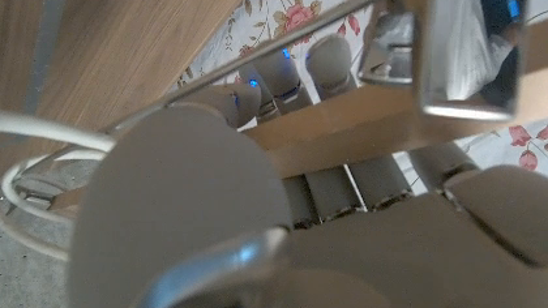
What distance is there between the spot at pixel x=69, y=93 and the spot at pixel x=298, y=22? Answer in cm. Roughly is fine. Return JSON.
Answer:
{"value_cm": 38}
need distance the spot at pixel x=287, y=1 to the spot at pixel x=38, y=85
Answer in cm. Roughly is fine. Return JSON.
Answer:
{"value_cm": 37}
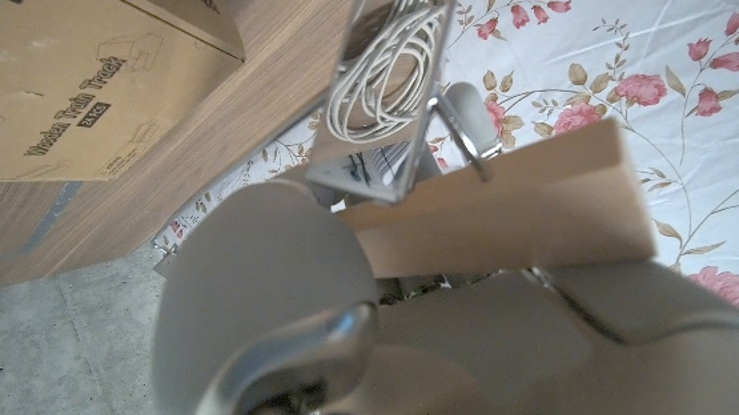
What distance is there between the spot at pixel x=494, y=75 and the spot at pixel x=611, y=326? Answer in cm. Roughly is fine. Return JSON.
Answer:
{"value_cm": 42}
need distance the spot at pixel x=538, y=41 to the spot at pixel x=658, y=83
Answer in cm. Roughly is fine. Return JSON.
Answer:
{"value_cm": 13}
